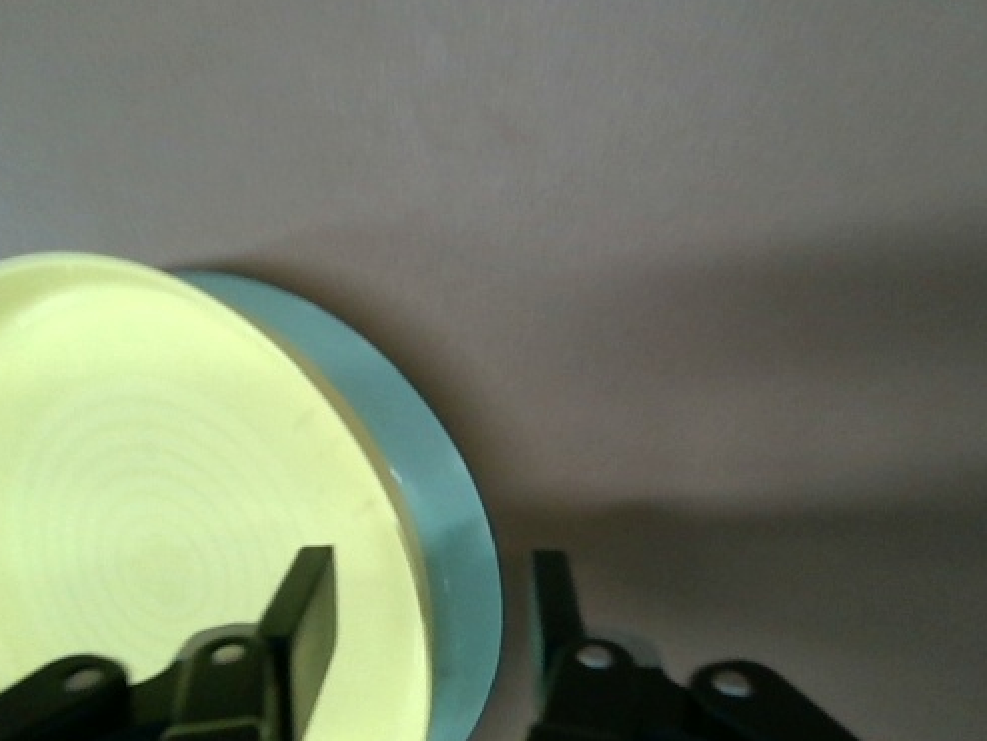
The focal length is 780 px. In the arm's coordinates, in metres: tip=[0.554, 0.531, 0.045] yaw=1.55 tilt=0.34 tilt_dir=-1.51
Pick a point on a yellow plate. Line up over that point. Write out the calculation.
Yellow plate: at (97, 465)
Where the gripper would land: (509, 504)
Error right in the image ≈ -0.129 m
Error up in the image ≈ 0.003 m
Image right, in the arm's axes = (cos(yaw), sin(yaw)) = (cos(1.55), sin(1.55)) = (0.021, 1.000)
Image up, in the arm's axes = (-sin(yaw), cos(yaw)) = (-1.000, 0.021)
Move = error right × image right + error up × image up = -0.129 × (0.021, 1.000) + 0.003 × (-1.000, 0.021) = (-0.006, -0.129) m
Target = tip + move = (0.554, 0.531) + (-0.006, -0.129) = (0.548, 0.402) m
Length of the move = √((-0.006)² + (-0.129)²) = 0.129 m
Lined up before moving (within 0.02 m)? 0.129 ≥ 0.02, so no
